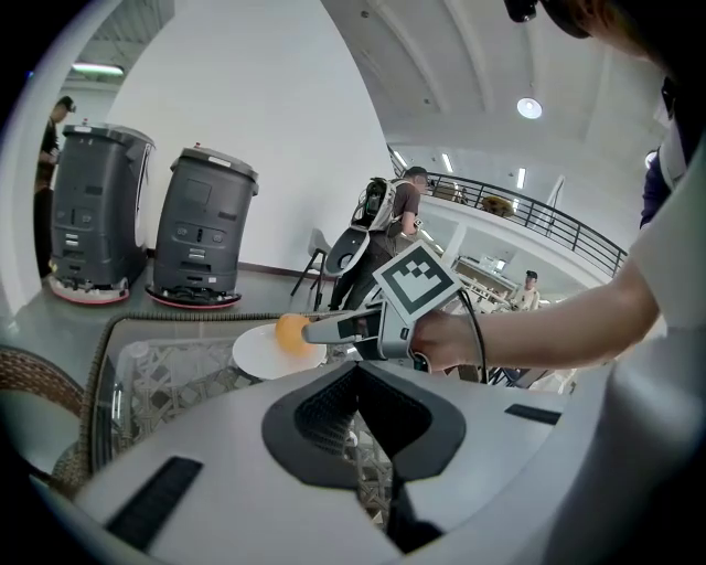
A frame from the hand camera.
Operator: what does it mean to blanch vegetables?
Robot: Boil them briefly, then cool in ice water.
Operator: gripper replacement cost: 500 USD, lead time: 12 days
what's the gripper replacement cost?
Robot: 500 USD
Operator: Estimate how far from the lens the white plate at (x=255, y=351) is. [centimetres]
Robot: 22.1
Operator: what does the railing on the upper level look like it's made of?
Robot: It looks like it's made of dark metal.
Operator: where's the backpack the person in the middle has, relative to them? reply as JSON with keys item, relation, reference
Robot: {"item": "backpack", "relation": "on", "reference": "person's back"}
Operator: Next: the spot at pixel (x=307, y=194) or the spot at pixel (x=477, y=193), which is closer to the camera?
Robot: spot at pixel (x=307, y=194)
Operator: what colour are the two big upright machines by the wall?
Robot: They are dark grey.
